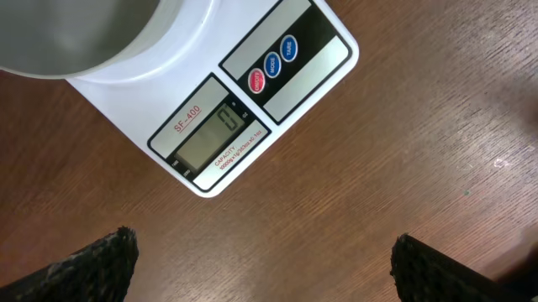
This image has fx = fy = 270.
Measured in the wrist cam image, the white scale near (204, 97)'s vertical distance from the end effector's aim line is 1 in up.
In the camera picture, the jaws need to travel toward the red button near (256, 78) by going up.
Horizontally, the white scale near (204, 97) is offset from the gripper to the left.
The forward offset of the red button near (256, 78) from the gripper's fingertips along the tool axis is 4 in.
